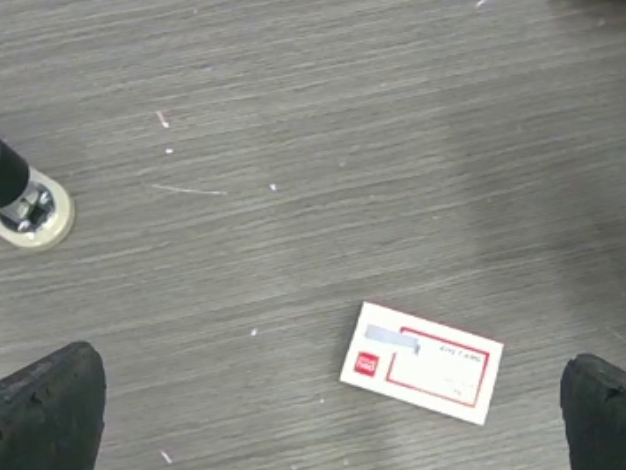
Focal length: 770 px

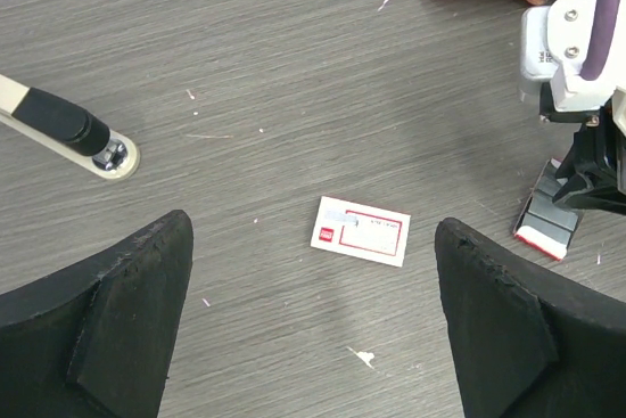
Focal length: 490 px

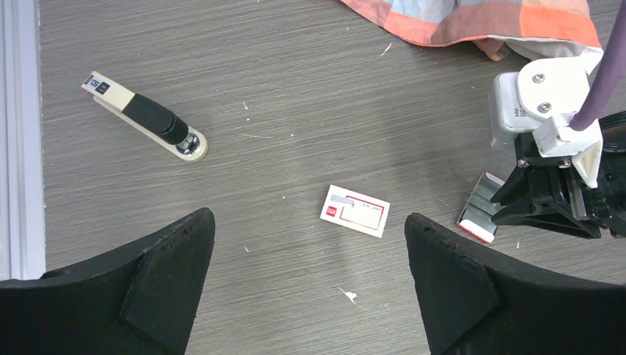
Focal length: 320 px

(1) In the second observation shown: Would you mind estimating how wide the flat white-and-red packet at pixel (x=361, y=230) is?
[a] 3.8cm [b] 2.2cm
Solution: [a]
